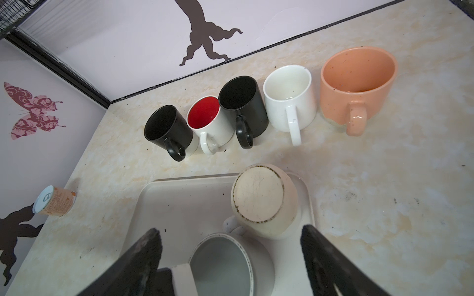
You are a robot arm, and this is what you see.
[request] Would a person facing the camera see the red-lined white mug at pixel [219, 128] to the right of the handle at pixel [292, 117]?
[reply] yes
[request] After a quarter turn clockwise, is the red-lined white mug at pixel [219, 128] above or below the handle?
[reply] above
